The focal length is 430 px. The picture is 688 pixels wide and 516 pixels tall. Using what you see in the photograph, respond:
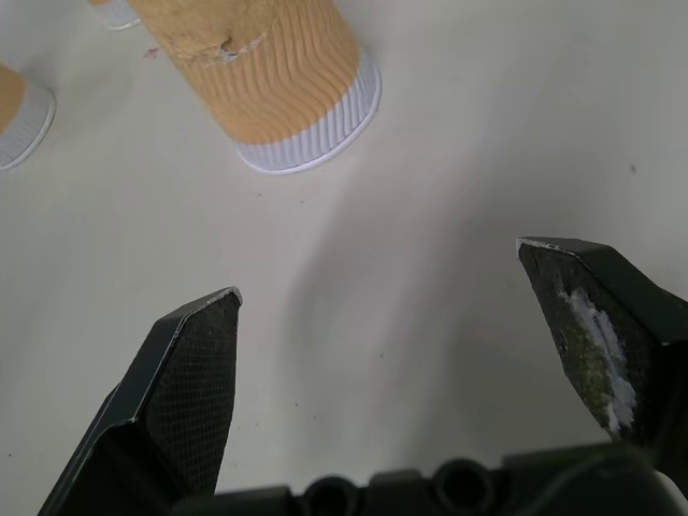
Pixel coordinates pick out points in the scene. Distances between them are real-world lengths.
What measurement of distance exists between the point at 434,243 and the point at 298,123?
2.73 inches

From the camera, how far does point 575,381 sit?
81 mm

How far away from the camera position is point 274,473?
13.3cm

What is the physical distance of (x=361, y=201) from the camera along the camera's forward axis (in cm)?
16.7

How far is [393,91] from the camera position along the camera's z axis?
0.602 ft

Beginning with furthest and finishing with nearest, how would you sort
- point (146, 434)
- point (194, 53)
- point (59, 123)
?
point (59, 123) > point (194, 53) > point (146, 434)

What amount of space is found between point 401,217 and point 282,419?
83 millimetres

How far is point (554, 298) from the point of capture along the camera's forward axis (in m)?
0.087

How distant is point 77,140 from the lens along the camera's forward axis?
0.793 feet

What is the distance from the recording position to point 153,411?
6.2 centimetres

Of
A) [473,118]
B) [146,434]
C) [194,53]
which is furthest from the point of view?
[473,118]

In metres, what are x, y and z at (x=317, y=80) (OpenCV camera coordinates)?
(-0.008, -0.064, 0.153)

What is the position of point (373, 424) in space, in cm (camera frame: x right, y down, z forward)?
(1.1, 5.2, 13.2)

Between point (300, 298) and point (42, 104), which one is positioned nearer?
point (300, 298)

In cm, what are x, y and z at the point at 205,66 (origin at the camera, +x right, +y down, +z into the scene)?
(-4.3, -6.2, 13.7)

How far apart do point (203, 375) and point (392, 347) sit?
7.5 centimetres

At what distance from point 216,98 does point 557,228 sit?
0.125m

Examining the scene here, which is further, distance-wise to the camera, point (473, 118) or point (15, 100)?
point (15, 100)

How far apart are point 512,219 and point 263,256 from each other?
3.67 inches

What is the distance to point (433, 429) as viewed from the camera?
0.126 metres

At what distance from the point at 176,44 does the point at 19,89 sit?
0.200 metres

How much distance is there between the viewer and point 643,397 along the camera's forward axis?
0.205 ft

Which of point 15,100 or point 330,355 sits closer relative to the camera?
point 330,355
